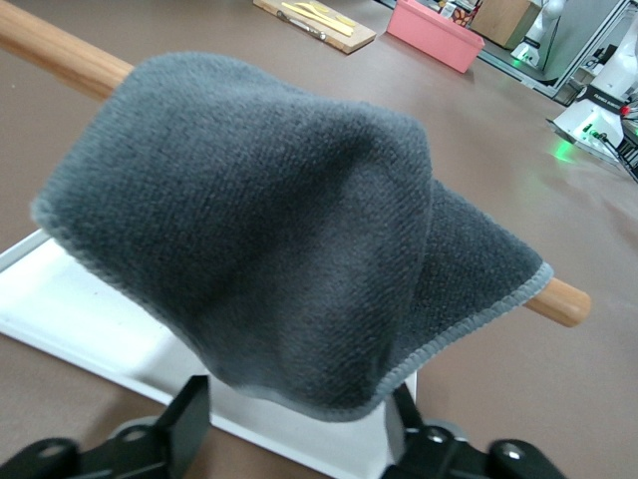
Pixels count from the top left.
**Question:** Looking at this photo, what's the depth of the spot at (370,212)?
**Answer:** 0.106 meters

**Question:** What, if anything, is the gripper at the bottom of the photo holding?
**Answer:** Nothing, its fingers look empty

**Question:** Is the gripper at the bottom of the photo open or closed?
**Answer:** Open

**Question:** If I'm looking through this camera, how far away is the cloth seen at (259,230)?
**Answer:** 0.109 meters

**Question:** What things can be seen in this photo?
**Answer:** A grey cloth draped over a wooden rod, a white tray, a pink box, a clipboard with yellow items on it, white robot arms and black gripper fingers are on or around a brown surface.

